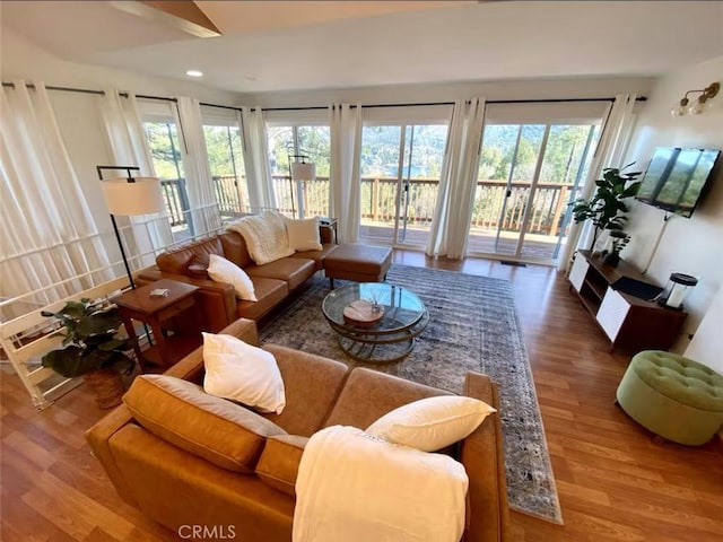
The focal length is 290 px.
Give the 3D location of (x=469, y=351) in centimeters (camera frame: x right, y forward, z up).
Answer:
(90, 241, -67)

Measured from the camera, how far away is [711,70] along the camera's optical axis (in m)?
2.39

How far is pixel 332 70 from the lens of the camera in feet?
10.3

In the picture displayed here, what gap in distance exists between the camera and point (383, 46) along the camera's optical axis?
2334mm

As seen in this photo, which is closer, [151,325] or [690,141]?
[151,325]

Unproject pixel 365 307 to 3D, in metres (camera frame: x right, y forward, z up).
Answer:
(0.03, 2.37, -0.30)

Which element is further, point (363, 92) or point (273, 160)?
point (273, 160)

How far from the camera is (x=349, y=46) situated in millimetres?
2359

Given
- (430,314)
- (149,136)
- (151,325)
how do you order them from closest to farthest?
(151,325)
(430,314)
(149,136)

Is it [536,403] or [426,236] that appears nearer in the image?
[536,403]

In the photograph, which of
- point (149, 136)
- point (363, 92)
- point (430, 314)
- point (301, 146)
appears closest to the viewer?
point (430, 314)

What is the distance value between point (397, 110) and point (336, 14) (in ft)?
11.1

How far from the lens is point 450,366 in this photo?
7.36ft

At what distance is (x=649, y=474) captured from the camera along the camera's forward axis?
156 cm

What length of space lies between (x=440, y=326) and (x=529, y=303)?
1.28 meters

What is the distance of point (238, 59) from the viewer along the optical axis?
2.71m

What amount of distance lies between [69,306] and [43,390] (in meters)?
0.81

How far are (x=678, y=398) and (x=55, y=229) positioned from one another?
4760 millimetres

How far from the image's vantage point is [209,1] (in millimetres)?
917

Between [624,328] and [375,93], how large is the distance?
3997 millimetres

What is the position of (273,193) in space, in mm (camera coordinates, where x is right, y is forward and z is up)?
(-1622, 5375, 1434)

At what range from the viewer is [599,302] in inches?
119

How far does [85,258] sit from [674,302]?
5.10m
